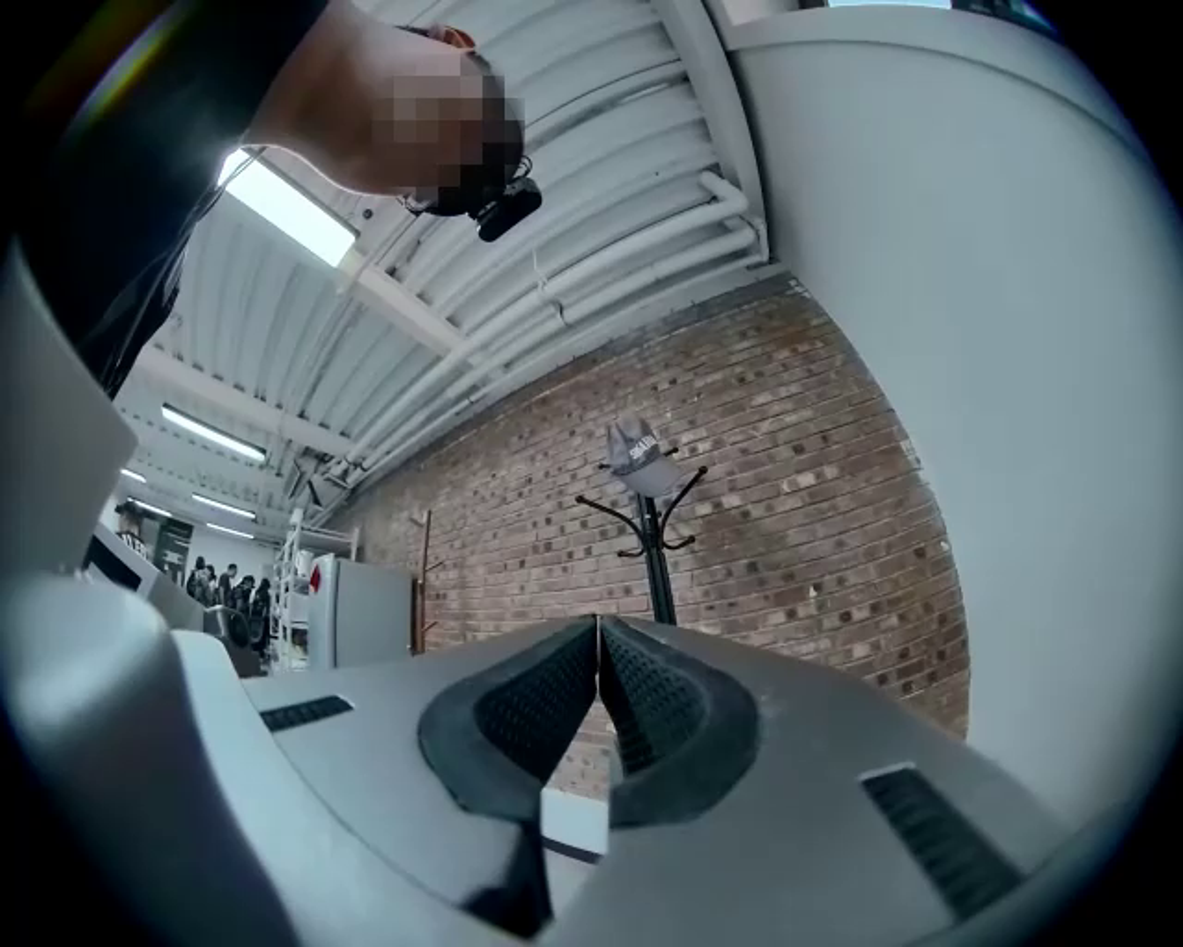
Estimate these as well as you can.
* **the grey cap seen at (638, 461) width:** 11.9 cm
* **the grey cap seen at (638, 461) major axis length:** 21.2 cm
